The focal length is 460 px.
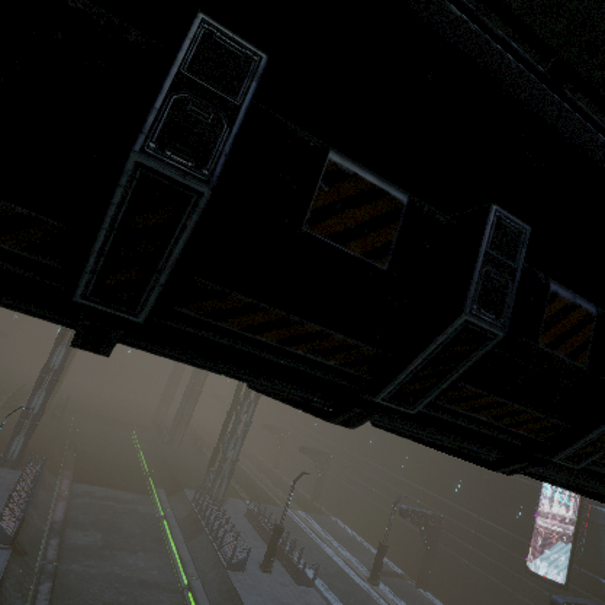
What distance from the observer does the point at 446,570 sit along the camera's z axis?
3071 centimetres

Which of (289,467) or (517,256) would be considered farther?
(289,467)

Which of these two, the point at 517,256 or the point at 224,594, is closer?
the point at 517,256

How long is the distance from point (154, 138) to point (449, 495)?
1426 inches

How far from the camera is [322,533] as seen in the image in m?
38.0

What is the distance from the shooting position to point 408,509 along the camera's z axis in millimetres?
31023

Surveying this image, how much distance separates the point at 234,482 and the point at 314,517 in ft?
29.0

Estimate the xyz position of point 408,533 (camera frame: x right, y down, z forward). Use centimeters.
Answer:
(821, 1734, 3481)

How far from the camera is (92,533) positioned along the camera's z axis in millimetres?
28863

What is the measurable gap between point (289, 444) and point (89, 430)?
74.2 feet

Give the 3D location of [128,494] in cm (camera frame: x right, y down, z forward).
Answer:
(-1290, 1446, 3764)

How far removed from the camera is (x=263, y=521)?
109 ft

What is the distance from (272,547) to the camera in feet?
89.0

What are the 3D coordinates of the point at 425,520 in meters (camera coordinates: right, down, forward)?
(8.67, 14.90, 31.54)

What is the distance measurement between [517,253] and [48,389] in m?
36.1

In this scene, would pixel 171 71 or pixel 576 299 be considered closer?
pixel 171 71

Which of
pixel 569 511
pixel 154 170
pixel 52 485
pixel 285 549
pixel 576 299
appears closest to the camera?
pixel 154 170

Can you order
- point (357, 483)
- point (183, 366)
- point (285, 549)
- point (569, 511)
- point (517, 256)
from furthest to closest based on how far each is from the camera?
point (183, 366), point (357, 483), point (285, 549), point (569, 511), point (517, 256)

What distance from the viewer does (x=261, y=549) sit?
3061 centimetres

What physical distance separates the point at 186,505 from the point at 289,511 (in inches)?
384

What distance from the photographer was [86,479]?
38240 millimetres

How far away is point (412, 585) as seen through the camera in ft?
104

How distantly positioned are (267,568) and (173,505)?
12702 mm
